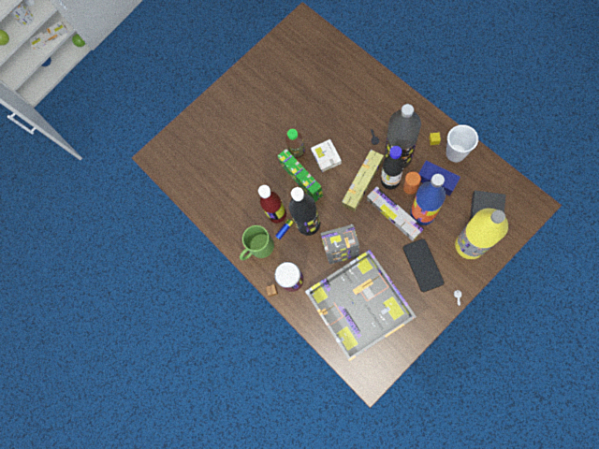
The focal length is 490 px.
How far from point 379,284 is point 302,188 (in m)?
0.387

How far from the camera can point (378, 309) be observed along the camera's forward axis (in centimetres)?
145.1

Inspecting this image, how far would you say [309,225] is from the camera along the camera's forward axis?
4.701ft

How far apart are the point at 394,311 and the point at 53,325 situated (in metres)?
1.632

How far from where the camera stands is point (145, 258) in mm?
2280

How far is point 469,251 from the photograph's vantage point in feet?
4.540

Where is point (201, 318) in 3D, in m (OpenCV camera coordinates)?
(-0.435, 0.418, 2.175)

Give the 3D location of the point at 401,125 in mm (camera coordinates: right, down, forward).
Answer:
(275, -265, 1314)

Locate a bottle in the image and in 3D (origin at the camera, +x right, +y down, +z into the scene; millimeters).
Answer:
[295, 143], at (-13, -251, 1516)

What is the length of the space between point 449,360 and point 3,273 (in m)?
2.087

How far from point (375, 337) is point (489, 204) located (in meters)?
0.523

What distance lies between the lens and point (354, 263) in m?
1.446

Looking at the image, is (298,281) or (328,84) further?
(328,84)

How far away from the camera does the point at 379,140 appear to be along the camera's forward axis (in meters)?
1.595

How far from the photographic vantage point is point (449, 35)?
94.71 inches

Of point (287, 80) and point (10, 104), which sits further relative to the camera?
point (10, 104)

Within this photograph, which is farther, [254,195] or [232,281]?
[232,281]

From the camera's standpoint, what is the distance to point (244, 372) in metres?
2.092
